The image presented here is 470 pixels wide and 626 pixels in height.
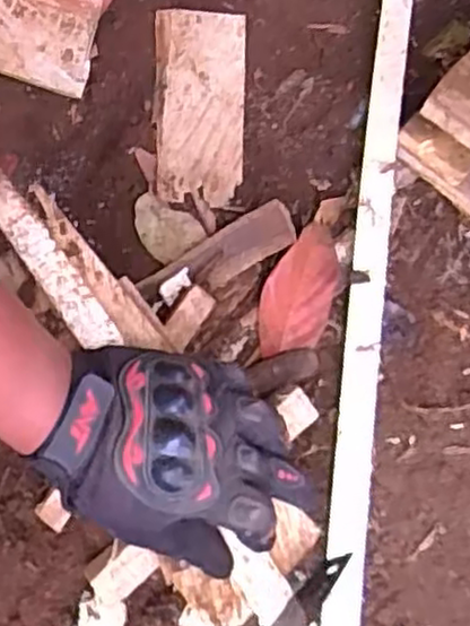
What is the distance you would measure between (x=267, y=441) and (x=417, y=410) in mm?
170

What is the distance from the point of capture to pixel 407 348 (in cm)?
63.8

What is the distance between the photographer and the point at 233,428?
479mm

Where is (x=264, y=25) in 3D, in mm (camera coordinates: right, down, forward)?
(28, -251, 654)

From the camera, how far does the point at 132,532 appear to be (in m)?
0.47

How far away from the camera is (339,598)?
59.2cm

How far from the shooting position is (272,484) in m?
0.51

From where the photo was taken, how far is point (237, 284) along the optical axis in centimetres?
61.3

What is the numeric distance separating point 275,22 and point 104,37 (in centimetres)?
15.4

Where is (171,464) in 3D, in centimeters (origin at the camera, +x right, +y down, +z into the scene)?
(-3.6, 7.9, 44.7)

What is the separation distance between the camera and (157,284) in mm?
598

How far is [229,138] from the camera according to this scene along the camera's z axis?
2.043 feet

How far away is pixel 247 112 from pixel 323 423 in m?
0.25

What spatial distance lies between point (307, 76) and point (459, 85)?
147mm

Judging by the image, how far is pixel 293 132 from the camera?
658 millimetres

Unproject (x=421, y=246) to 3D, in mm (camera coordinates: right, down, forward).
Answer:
(152, -58, 662)

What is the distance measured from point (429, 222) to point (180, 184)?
0.699 ft

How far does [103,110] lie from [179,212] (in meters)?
0.11
